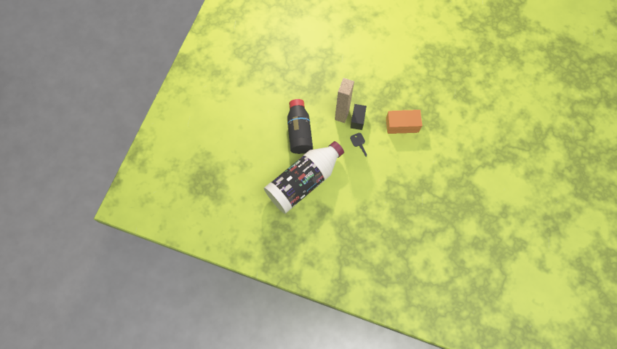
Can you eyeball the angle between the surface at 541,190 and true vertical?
Approx. 90 deg.
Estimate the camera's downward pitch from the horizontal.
Approx. 71 deg.
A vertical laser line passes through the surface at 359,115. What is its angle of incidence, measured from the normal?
Approx. 0 deg.
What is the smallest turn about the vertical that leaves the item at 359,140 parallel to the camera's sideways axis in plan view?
Approx. 66 deg.
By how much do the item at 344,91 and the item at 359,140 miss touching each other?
Approx. 3 centimetres.
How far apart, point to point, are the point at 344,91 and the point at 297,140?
Approx. 13 centimetres.
